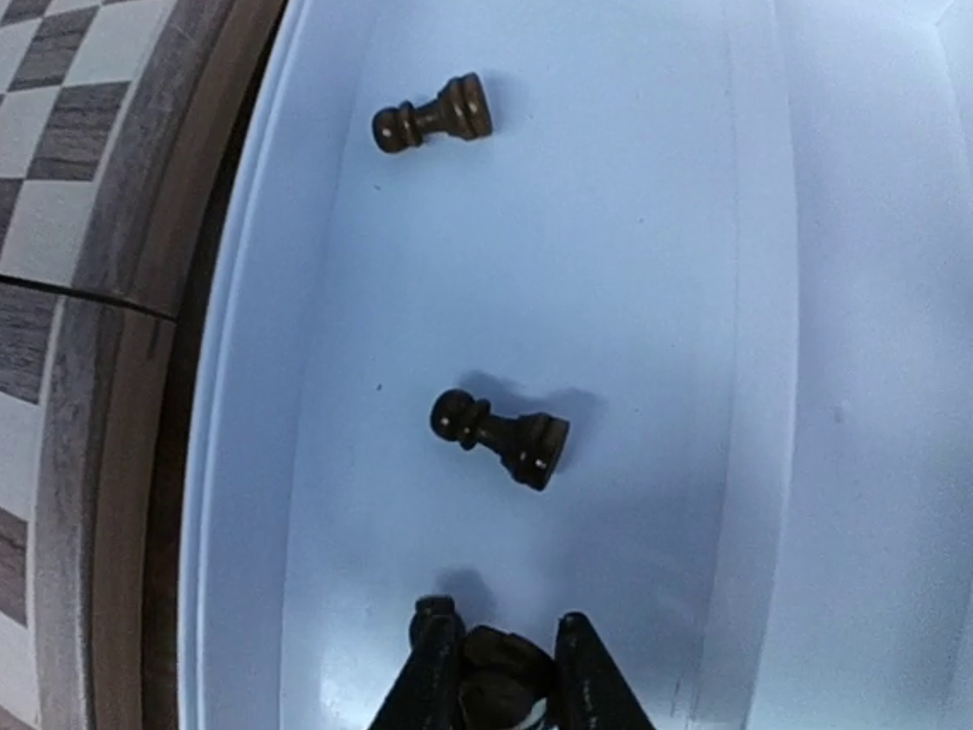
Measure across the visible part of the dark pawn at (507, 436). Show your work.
Physical span ~ 2.7 cm
Edges: (435, 407), (559, 458)
Span in the image = sqrt((559 - 435)**2 + (458 - 407)**2) = 134 px
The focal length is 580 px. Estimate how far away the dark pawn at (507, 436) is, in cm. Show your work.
Distance from the camera = focal length * physical span / span in the image = 580 * 2.7 / 134 = 11.7 cm
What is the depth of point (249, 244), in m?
0.099
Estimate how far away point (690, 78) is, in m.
0.138
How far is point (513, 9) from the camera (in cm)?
14.5
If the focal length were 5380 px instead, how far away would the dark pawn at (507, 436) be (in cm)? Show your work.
Distance from the camera = focal length * physical span / span in the image = 5380 * 2.7 / 134 = 108.4 cm
